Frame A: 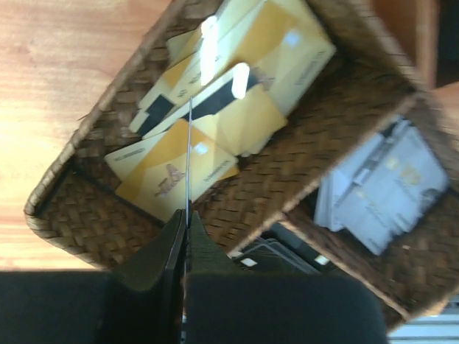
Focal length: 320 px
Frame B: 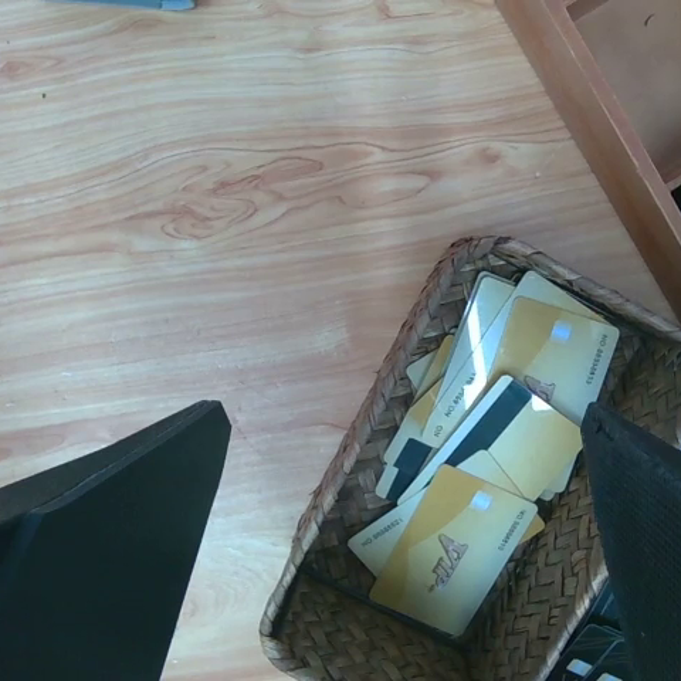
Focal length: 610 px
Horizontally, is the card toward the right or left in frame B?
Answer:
right
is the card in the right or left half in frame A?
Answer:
left
